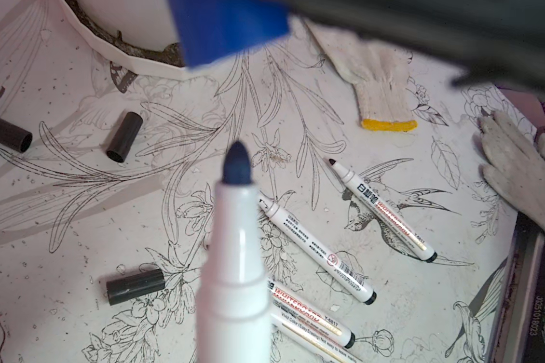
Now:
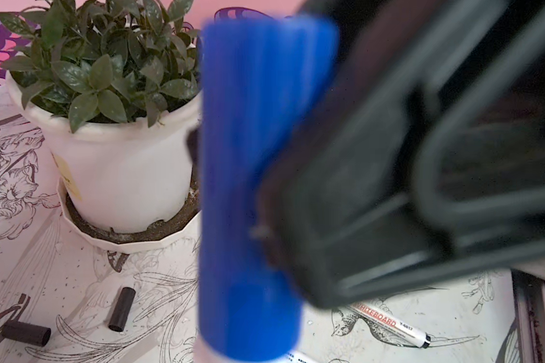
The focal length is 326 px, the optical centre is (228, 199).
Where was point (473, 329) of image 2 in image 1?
[470, 257]
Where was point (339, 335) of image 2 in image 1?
[352, 230]
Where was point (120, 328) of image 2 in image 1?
[120, 157]
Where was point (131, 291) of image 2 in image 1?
[138, 119]
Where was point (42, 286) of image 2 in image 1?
[21, 79]
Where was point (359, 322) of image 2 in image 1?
[373, 222]
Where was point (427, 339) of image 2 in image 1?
[433, 255]
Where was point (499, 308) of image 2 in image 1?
[498, 245]
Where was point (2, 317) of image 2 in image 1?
out of view
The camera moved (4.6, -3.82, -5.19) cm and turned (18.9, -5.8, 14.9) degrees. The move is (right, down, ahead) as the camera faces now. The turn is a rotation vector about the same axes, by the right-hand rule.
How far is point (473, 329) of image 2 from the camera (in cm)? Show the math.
In image 1: (470, 257)
Lens distortion: small, but non-square pixels can throw off triangulation
Depth by eye: about 32.7 cm
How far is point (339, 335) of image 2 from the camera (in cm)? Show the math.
In image 1: (352, 230)
Lens distortion: small, but non-square pixels can throw off triangulation
Depth by eye: about 30.5 cm
